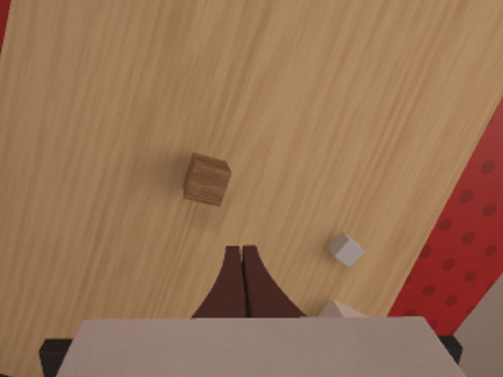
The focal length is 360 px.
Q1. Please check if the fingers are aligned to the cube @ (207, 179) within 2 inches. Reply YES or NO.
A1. YES

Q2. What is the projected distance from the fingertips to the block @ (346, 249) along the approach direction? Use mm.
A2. about 162 millimetres

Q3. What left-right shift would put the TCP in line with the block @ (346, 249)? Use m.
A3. right by 0.117 metres

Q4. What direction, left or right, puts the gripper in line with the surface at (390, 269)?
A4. right

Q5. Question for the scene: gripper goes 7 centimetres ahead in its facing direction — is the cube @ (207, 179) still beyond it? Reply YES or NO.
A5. YES

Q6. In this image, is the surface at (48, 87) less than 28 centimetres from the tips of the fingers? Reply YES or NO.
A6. YES

